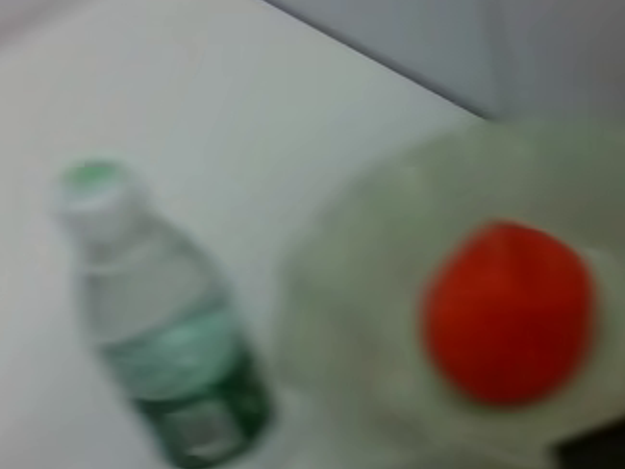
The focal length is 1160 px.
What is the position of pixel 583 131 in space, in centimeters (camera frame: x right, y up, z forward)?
(13.6, 5.2, 57.9)

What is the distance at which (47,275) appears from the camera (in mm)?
703

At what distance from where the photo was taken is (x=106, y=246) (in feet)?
1.464

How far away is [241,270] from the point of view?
0.660 m

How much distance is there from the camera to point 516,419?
525 millimetres

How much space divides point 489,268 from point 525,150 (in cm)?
10.0

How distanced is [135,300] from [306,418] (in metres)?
0.140

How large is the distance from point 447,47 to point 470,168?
0.124m

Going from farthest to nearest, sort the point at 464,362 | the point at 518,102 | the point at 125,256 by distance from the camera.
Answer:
the point at 518,102 > the point at 464,362 > the point at 125,256

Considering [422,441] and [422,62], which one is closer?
[422,441]

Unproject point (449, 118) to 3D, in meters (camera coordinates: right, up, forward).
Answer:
(0.084, 0.072, 0.712)

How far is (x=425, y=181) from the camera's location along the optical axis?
1.944ft

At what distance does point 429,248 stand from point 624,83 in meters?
0.127

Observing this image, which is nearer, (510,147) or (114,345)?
(114,345)

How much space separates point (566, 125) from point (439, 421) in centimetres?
16.5

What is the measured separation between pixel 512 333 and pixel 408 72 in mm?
295

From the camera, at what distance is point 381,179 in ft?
1.928

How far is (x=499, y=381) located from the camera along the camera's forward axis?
50.8cm

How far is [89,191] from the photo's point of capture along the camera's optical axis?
441mm

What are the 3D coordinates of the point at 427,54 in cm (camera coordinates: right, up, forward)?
(7.1, 11.1, 71.6)

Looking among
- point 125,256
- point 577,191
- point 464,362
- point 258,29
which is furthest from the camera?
point 258,29

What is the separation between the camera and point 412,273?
592 millimetres
